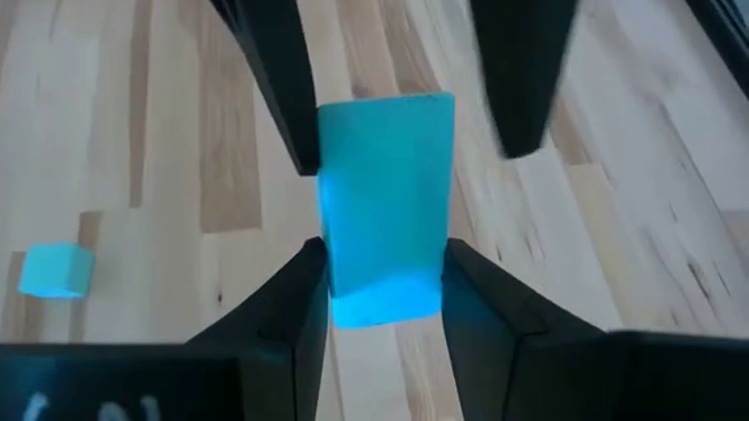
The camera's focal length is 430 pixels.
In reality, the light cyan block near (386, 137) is 3 cm wide.
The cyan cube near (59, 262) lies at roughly 27 cm from the camera.
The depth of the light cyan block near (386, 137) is 9 cm.
